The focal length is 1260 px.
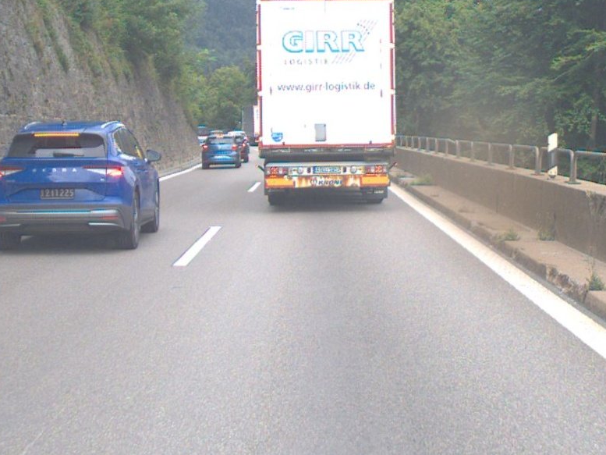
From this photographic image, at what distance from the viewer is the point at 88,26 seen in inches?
1632

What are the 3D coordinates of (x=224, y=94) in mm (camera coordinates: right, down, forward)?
(-1411, -2268, 22482)

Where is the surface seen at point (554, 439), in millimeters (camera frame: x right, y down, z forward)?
(1274, 1019, 6418)

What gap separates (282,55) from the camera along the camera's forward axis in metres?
22.4

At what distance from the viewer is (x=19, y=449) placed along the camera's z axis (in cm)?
618

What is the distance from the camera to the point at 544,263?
13.3m

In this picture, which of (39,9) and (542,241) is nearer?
(542,241)

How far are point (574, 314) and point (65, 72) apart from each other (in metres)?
27.2

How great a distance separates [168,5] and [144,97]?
3922mm

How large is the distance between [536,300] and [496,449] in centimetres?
532

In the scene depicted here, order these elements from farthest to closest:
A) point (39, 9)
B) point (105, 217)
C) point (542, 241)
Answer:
point (39, 9)
point (542, 241)
point (105, 217)

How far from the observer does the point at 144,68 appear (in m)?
53.8

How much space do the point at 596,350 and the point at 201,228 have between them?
11.7m

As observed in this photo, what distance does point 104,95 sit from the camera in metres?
41.8

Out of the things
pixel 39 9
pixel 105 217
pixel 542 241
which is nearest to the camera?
pixel 105 217

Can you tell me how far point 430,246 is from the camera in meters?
16.6

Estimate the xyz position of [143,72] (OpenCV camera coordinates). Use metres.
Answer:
(-6.82, -6.30, 53.77)

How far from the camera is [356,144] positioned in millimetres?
22572

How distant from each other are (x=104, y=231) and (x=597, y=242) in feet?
18.6

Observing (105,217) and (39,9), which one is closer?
(105,217)

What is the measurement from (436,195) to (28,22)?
12.6 meters

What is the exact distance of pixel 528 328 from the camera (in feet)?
32.2
